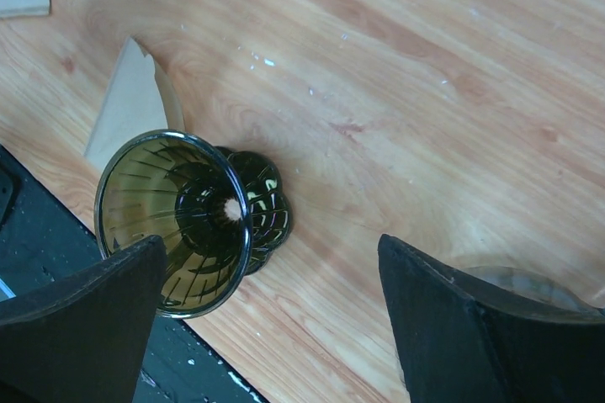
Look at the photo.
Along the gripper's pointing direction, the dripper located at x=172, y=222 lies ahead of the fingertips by 6.0 cm.
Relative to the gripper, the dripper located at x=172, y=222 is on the left.
